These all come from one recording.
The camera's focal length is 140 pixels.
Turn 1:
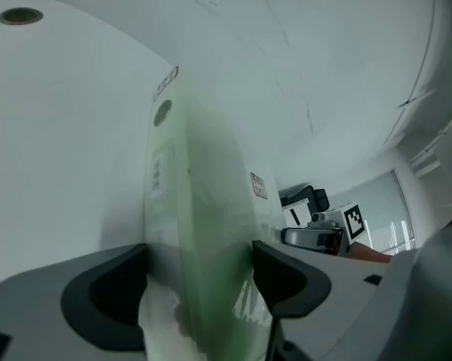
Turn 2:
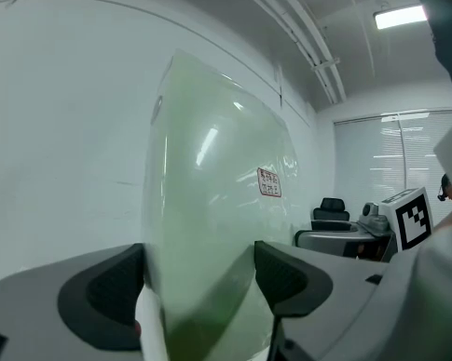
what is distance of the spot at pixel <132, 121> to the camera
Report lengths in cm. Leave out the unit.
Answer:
52
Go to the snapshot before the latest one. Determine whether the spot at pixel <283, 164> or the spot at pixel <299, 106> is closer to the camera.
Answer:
spot at pixel <299, 106>
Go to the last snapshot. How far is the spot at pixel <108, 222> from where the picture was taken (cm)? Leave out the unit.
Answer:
47
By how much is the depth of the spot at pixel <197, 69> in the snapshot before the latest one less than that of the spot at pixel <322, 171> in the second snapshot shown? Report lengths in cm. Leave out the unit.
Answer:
185
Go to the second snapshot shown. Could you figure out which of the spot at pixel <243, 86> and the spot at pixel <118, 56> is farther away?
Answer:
spot at pixel <243, 86>
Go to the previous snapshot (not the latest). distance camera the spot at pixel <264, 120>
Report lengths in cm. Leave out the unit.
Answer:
74
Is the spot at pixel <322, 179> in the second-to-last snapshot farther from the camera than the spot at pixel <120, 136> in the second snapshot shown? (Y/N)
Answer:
Y
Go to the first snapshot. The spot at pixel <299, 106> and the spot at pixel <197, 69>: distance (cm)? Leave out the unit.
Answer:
57
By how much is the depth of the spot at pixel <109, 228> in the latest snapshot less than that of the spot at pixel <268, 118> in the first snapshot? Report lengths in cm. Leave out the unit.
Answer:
26
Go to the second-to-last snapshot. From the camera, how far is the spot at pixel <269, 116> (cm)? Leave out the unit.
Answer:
72
